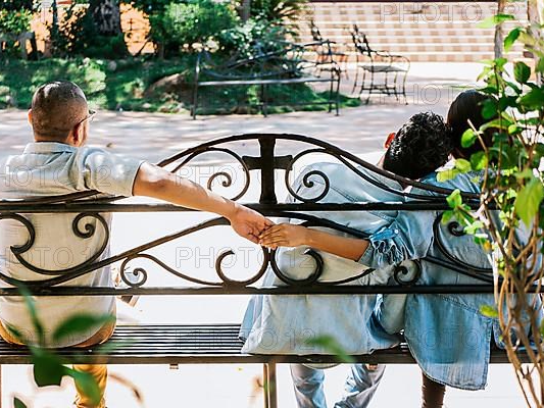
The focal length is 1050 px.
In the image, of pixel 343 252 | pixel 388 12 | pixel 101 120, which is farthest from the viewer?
pixel 388 12

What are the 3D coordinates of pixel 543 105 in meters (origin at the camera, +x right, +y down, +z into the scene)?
(0.42, -0.15, 1.62)

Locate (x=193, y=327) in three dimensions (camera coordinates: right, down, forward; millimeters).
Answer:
(-215, 339, 2866)

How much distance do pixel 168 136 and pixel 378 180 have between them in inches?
347

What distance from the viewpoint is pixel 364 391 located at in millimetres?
2849

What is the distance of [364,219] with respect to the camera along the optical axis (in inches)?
101

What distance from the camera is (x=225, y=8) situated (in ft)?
50.4

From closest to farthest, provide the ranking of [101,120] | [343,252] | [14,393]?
[343,252] < [14,393] < [101,120]

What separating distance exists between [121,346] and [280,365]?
128 cm

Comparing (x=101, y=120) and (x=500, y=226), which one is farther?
(x=101, y=120)

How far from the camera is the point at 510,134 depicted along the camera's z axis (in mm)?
1736

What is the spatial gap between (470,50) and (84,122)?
1816 centimetres

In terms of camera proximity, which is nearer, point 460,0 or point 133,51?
point 133,51

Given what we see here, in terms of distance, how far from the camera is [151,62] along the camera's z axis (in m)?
15.5

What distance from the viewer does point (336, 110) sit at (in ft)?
43.4

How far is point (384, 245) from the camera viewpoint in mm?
2427

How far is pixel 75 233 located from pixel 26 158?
217 mm

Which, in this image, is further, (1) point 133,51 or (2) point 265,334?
(1) point 133,51

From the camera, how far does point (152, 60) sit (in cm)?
1572

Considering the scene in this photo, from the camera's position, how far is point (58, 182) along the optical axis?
2465 millimetres

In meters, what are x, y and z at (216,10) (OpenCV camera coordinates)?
(-0.80, -2.79, 15.16)

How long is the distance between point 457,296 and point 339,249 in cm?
36

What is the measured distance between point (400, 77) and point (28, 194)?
15016 millimetres
